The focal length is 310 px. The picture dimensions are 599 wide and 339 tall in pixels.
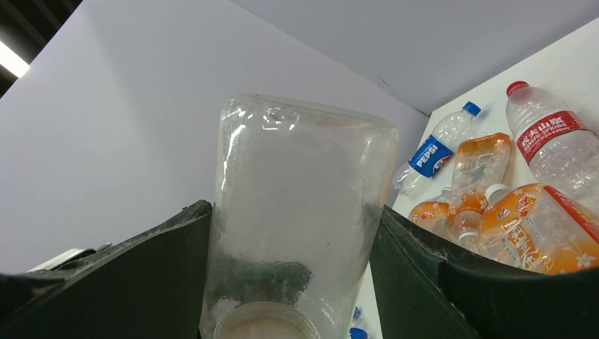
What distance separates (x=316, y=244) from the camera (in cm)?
11.0

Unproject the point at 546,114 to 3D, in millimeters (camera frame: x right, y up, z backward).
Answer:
(316, 70, -384)

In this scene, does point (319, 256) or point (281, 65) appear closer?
point (319, 256)

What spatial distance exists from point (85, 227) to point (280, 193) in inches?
28.45

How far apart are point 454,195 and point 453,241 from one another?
2.90 inches

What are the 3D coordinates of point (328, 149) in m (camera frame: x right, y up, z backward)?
(0.011, 0.007, -0.104)

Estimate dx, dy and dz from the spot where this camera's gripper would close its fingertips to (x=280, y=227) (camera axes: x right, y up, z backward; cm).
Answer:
(-0.3, -0.3, 4.1)

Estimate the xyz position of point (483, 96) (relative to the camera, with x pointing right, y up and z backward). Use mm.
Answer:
(393, 153, -641)

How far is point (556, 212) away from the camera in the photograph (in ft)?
0.915

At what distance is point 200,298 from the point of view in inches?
4.74

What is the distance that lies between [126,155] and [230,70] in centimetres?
32.6

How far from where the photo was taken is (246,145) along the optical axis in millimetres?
103

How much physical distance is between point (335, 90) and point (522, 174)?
0.516 metres

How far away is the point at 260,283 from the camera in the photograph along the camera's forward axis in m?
0.113

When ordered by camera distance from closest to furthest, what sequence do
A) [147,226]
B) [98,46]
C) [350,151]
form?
[350,151]
[147,226]
[98,46]

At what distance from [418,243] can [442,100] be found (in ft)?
2.682

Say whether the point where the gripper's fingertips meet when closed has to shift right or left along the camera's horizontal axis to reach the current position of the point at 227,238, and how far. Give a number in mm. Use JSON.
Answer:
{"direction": "left", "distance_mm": 22}

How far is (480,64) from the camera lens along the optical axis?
650mm

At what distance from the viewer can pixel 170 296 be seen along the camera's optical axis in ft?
0.299

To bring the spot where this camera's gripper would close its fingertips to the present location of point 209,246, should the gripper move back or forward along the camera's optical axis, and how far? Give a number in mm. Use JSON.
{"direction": "back", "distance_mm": 31}

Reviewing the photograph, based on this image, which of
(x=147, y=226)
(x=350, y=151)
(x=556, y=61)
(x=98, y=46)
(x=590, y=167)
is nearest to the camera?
(x=350, y=151)

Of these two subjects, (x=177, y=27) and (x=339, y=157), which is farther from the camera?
(x=177, y=27)

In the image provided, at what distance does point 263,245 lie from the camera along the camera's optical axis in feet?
0.361

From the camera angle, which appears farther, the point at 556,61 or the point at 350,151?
the point at 556,61

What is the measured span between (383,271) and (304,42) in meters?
0.837

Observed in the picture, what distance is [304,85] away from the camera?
82.9 centimetres

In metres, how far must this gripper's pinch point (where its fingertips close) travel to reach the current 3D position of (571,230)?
0.260
